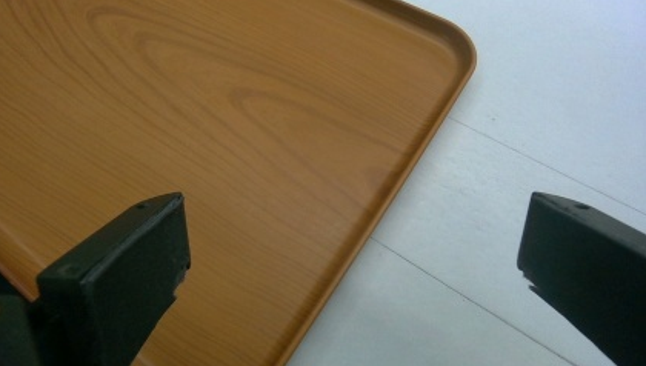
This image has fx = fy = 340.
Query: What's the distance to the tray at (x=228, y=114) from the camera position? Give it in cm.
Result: 20.3 cm
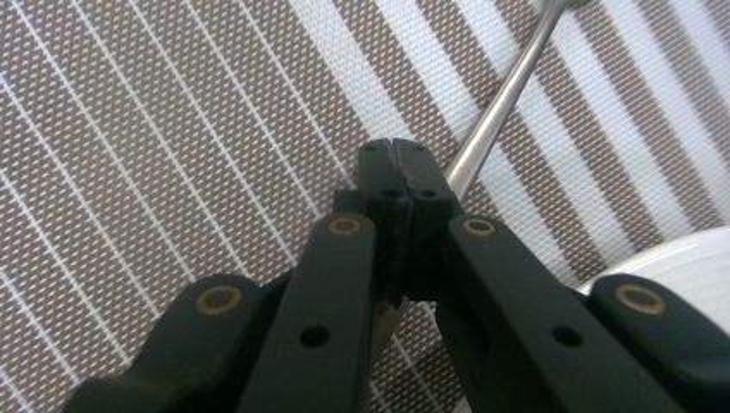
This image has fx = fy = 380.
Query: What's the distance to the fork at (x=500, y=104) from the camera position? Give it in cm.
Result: 10.9 cm
